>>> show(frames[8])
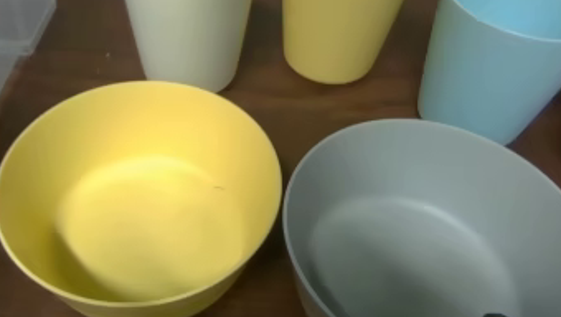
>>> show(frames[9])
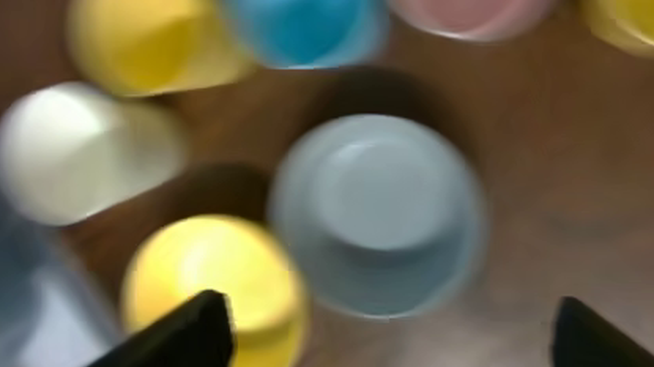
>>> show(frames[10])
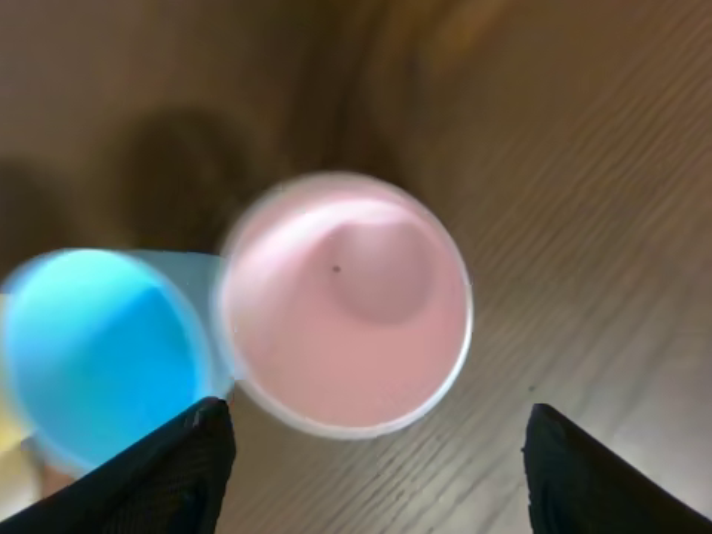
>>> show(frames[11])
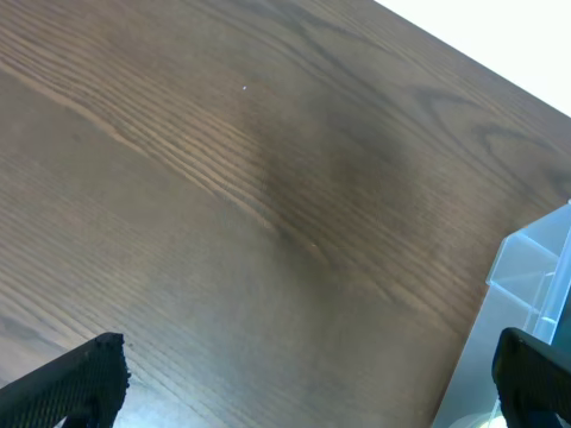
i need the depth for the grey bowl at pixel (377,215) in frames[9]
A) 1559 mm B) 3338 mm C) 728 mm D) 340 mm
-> D)
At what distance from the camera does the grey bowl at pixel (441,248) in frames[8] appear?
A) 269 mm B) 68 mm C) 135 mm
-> A)
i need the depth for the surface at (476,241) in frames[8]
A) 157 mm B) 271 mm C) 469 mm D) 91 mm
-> B)
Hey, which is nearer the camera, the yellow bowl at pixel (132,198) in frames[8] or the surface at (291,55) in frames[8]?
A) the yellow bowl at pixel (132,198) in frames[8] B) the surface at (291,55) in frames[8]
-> A)
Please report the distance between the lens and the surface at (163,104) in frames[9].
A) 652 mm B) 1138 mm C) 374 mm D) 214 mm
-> C)
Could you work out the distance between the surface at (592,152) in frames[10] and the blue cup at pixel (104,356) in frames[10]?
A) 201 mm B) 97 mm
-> A)
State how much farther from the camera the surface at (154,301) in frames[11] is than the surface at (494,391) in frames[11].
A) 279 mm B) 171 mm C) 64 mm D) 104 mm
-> C)
